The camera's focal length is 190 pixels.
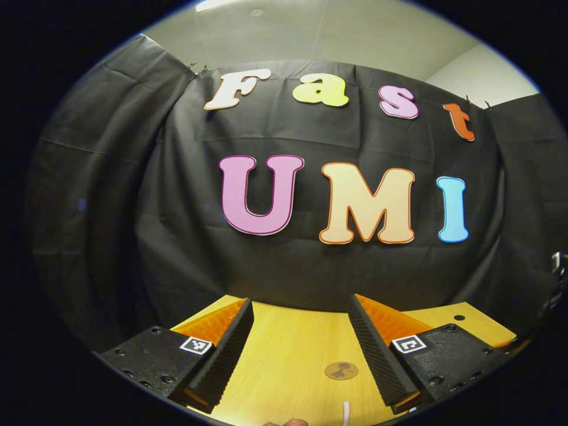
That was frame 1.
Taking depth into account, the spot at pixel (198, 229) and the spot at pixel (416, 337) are 29 inches apart.
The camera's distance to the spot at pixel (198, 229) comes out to 27 inches.
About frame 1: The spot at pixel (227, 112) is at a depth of 27 inches.
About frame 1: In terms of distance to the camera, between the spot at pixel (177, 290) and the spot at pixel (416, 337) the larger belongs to the spot at pixel (177, 290).
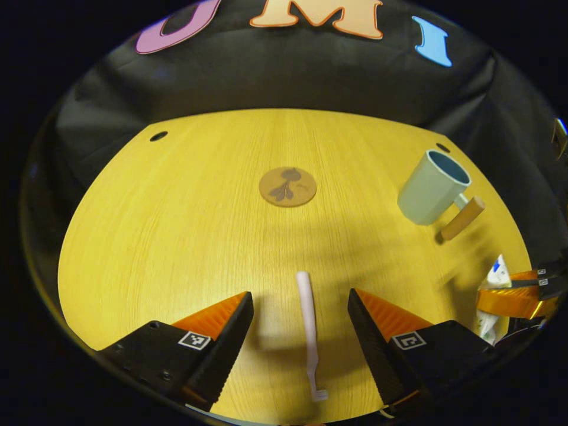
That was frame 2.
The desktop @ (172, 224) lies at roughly 9 inches from the camera.
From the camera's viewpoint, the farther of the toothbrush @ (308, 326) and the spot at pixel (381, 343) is the toothbrush @ (308, 326).
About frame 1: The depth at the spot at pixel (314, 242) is 25 inches.
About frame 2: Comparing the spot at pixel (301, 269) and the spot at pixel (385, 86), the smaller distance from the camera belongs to the spot at pixel (301, 269).
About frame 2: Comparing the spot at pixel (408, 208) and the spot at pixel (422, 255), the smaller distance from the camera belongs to the spot at pixel (422, 255).
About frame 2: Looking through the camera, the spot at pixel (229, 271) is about 7 inches away.
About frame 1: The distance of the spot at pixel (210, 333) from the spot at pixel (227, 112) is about 34 inches.
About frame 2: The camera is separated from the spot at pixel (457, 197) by 6 inches.
